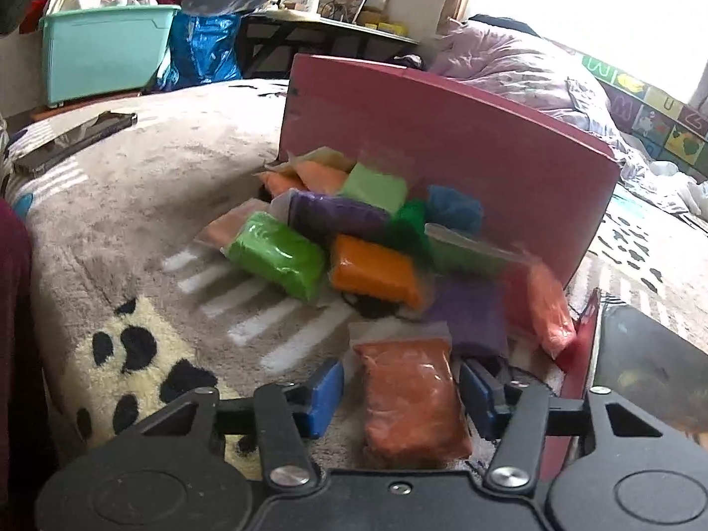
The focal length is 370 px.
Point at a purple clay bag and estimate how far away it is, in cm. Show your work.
Location: (469, 303)
Opposite edges: (424, 315), (504, 315)
Size in pixels = 504 - 424 = 80 px
Real size: about 4.2 cm
Depth = focal length * real size / size in pixels = 370 * 4.2 / 80 = 19.4 cm
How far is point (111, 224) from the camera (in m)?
0.193
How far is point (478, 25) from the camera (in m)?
1.208
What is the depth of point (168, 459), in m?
0.053
